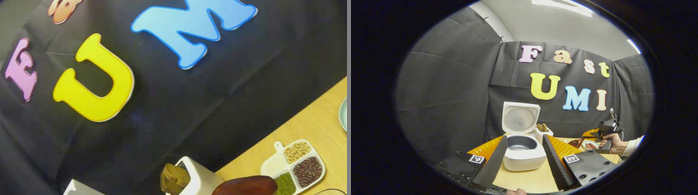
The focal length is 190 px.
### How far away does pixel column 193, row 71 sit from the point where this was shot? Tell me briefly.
Roughly 24.0 inches.

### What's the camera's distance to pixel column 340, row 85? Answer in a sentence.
Pixel column 340, row 85 sits about 16.7 inches away.

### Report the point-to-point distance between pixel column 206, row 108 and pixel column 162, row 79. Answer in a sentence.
It comes to 7.2 inches.

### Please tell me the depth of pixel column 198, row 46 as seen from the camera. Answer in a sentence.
It's roughly 23.3 inches from the lens.

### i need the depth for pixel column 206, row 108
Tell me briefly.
Estimated at 24.7 inches.

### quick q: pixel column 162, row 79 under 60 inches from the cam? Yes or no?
yes

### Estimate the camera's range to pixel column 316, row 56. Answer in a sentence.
It's 19.6 inches away.

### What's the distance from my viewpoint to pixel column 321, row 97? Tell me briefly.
Roughly 18.1 inches from the viewpoint.

